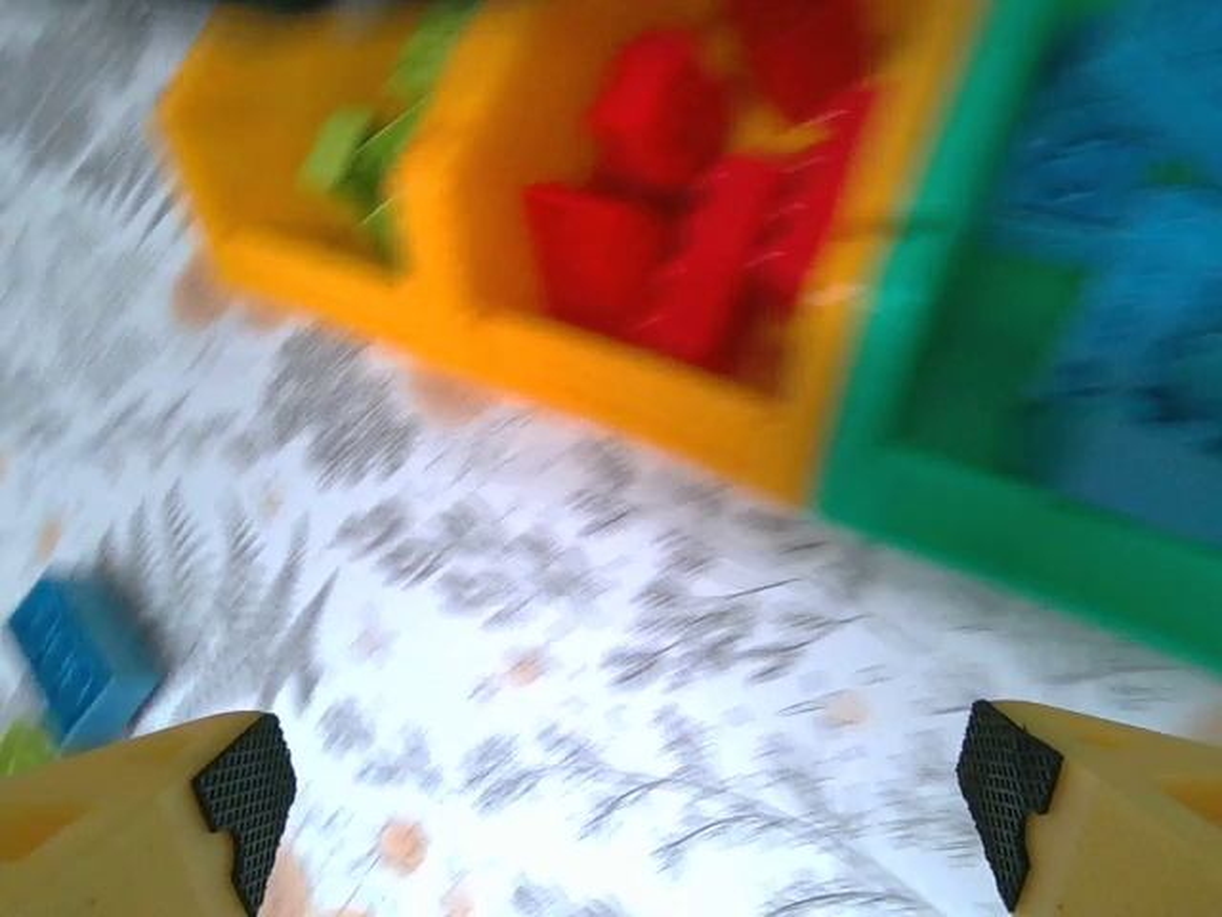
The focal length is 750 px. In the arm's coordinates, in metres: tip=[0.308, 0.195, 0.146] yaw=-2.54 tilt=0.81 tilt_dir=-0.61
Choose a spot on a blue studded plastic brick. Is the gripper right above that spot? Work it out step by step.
Blue studded plastic brick: pixel (1156, 58)
Going straight down, the gripper lands at: (781, 712)
Gap right in the image ≈ 0.112 m
Gap up in the image ≈ 0.154 m
Image right, in the arm's axes = (cos(yaw), sin(yaw)) = (cos(-2.54), sin(-2.54)) = (-0.824, -0.566)
Image up, in the arm's axes = (-sin(yaw), cos(yaw)) = (0.566, -0.824)
Move = gap right * image right + gap up * image up = 0.112 * (-0.824, -0.566) + 0.154 * (0.566, -0.824) = (-0.005, -0.190) m
New position = tip + move = (0.308, 0.195) + (-0.005, -0.190) = (0.303, 0.005) m
Length of the move = sqrt((-0.005)^2 + (-0.190)^2) = 0.190 m
Lined up (within 0.02 m)? 0.190 >= 0.02, so no
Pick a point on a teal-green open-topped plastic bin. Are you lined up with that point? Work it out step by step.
Teal-green open-topped plastic bin: pixel (923, 476)
Going straight down, the gripper lands at: (781, 712)
Gap right in the image ≈ 0.044 m
Gap up in the image ≈ 0.051 m
Image right, in the arm's axes = (cos(yaw), sin(yaw)) = (cos(-2.54), sin(-2.54)) = (-0.824, -0.566)
Image up, in the arm's axes = (-sin(yaw), cos(yaw)) = (0.566, -0.824)
Move = gap right * image right + gap up * image up = 0.044 * (-0.824, -0.566) + 0.051 * (0.566, -0.824) = (-0.007, -0.067) m
New position = tip + move = (0.308, 0.195) + (-0.007, -0.067) = (0.301, 0.128) m
Length of the move = sqrt((-0.007)^2 + (-0.067)^2) = 0.067 m
Lined up (within 0.02 m)? 0.067 >= 0.02, so no
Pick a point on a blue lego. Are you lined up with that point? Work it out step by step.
Blue lego: pixel (79, 639)
Going straight down, the gripper lands at: (781, 712)
Gap right in the image ≈ -0.255 m
Gap up in the image ≈ 0.027 m
Image right, in the arm's axes = (cos(yaw), sin(yaw)) = (cos(-2.54), sin(-2.54)) = (-0.824, -0.566)
Image up, in the arm's axes = (-sin(yaw), cos(yaw)) = (0.566, -0.824)
Move = gap right * image right + gap up * image up = -0.255 * (-0.824, -0.566) + 0.027 * (0.566, -0.824) = (0.225, 0.122) m
New position = tip + move = (0.308, 0.195) + (0.225, 0.122) = (0.533, 0.317) m
Length of the move = sqrt(0.225^2 + 0.122^2) = 0.256 m
Lined up (within 0.02 m)? 0.256 >= 0.02, so no
